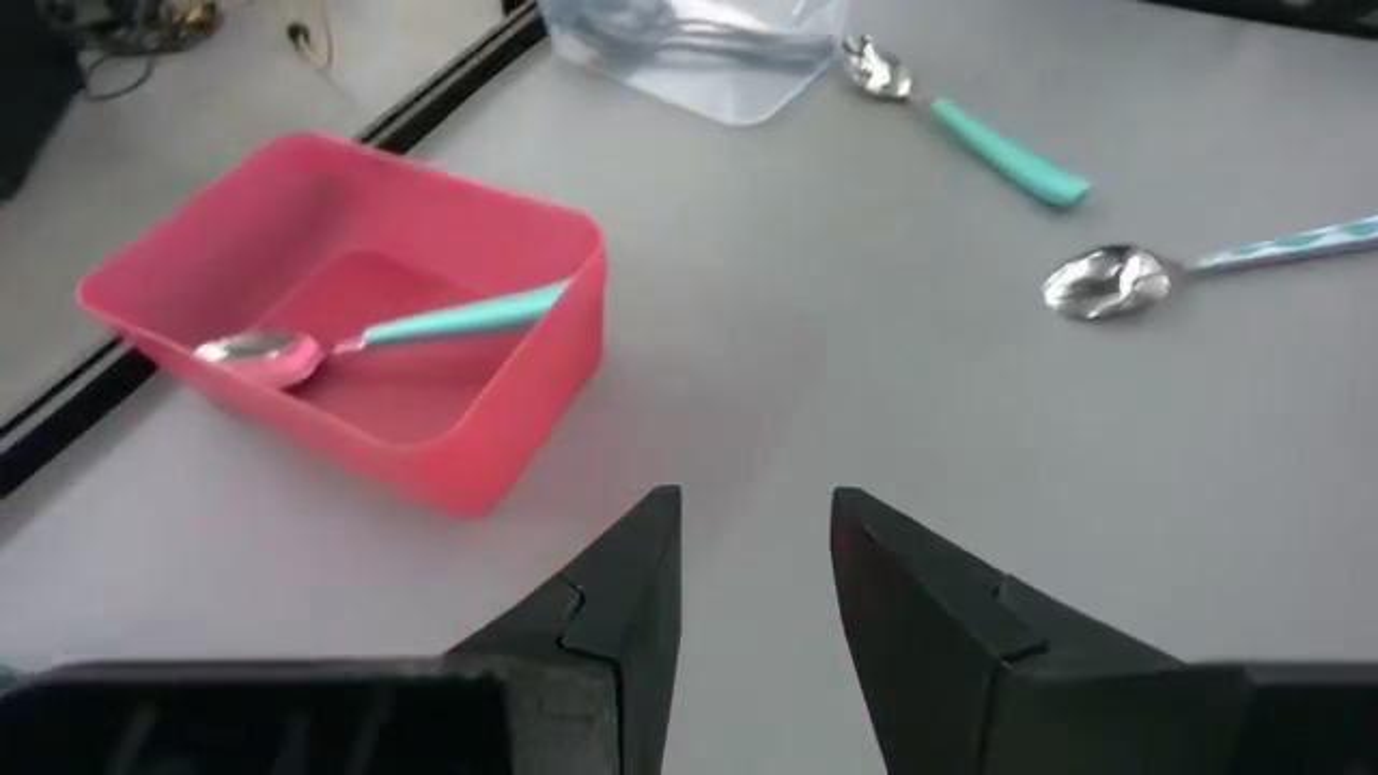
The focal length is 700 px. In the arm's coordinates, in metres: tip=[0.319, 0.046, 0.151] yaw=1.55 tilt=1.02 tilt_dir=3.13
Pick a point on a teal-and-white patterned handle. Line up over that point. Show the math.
Teal-and-white patterned handle: at (1252, 257)
Spot straight below the gripper: (729, 743)
Offset right in the image ≈ 0.274 m
Offset up in the image ≈ 0.224 m
Image right, in the arm's axes = (cos(yaw), sin(yaw)) = (cos(1.55), sin(1.55)) = (0.021, 1.000)
Image up, in the arm's axes = (-sin(yaw), cos(yaw)) = (-1.000, 0.021)
Move = offset right · image right + offset up · image up = 0.274 · (0.021, 1.000) + 0.224 · (-1.000, 0.021) = (-0.218, 0.279) m
Target = tip + move = (0.319, 0.046) + (-0.218, 0.279) = (0.101, 0.325) m
Length of the move = √((-0.218)² + 0.279²) = 0.354 m
Already lined up (within 0.02 m)? 0.354 ≥ 0.02, so no
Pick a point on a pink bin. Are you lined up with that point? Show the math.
Pink bin: at (332, 240)
Spot straight below the gripper: (729, 743)
Offset right in the image ≈ -0.206 m
Offset up in the image ≈ 0.242 m
Image right, in the arm's axes = (cos(yaw), sin(yaw)) = (cos(1.55), sin(1.55)) = (0.021, 1.000)
Image up, in the arm's axes = (-sin(yaw), cos(yaw)) = (-1.000, 0.021)
Move = offset right · image right + offset up · image up = -0.206 · (0.021, 1.000) + 0.242 · (-1.000, 0.021) = (-0.246, -0.201) m
Target = tip + move = (0.319, 0.046) + (-0.246, -0.201) = (0.073, -0.155) m
Length of the move = √((-0.246)² + (-0.201)²) = 0.318 m
Lined up (within 0.02 m)? 0.318 ≥ 0.02, so no
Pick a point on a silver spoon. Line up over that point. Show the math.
Silver spoon: at (1049, 184)
Spot straight below the gripper: (729, 743)
Offset right in the image ≈ 0.183 m
Offset up in the image ≈ 0.276 m
Image right, in the arm's axes = (cos(yaw), sin(yaw)) = (cos(1.55), sin(1.55)) = (0.021, 1.000)
Image up, in the arm's axes = (-sin(yaw), cos(yaw)) = (-1.000, 0.021)
Move = offset right · image right + offset up · image up = 0.183 · (0.021, 1.000) + 0.276 · (-1.000, 0.021) = (-0.272, 0.189) m
Target = tip + move = (0.319, 0.046) + (-0.272, 0.189) = (0.047, 0.235) m
Length of the move = √((-0.272)² + 0.189²) = 0.331 m
Already lined up (within 0.02 m)? 0.331 ≥ 0.02, so no
